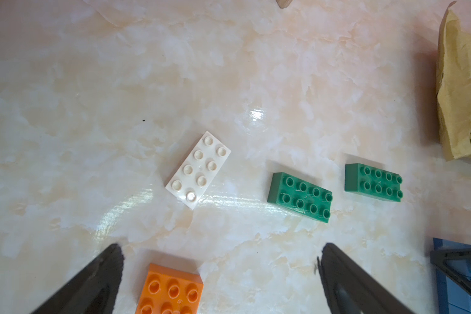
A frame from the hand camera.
Lateral offset, tool tip to the dark green two-by-four brick at <294, 193>? Give it in cm. Digits only. Count left as positive. -> -7.3
whats the distance gripper tips -> the orange brick at <172, 290>
Give it in cm. Digits only. -> 11.2
What side-to-side motion aligns the claw with the white two-by-four brick at <191, 180>? Give it in cm. Digits only. Count left as positive. -> +3.0
Forward gap along the gripper's pointing direction between gripper tips and the dark green two-by-four brick at <294, 193>? Give it in cm. Digits only. -> 10.5
how far forward along the gripper's axis is the white two-by-four brick at <191, 180> relative to the finger tips
Give it in cm. Digits only. -> 9.2
